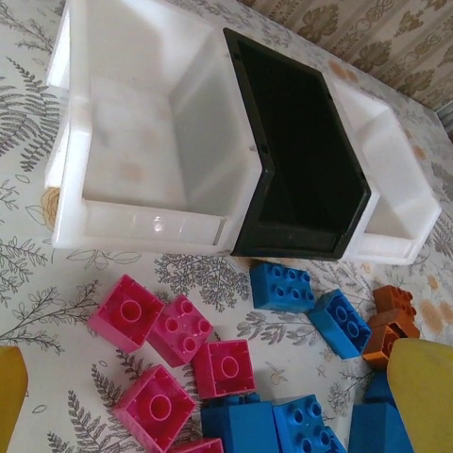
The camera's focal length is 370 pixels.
Query: From the camera's view, which side of the blue brick at <281, 288>, right or left, is nearer to the gripper?
A) right
B) left
Result: B)
Query: If I crop a thin strip at a time from the left side, which of the magenta-pink lego at <155, 408> or the blue brick at <281, 288> stays in the picture longer?
A) the blue brick
B) the magenta-pink lego
Result: A)
Query: Pulled directly away from the camera, would the blue lego at <338, 321> lead the way ahead of the magenta-pink lego at <155, 408>?
A) no
B) yes
Result: B)
Query: If I want to set a napkin beside the pink lego at <222, 362> on the side away from the blue lego at <338, 321>, which side of the pink lego at <222, 362> is that in the image, left or right?
A) left
B) right
Result: A)
Query: In a mirror-image copy of this photo, is the pink lego at <222, 362> to the right or left of the blue lego at <338, 321>?
A) left
B) right
Result: B)
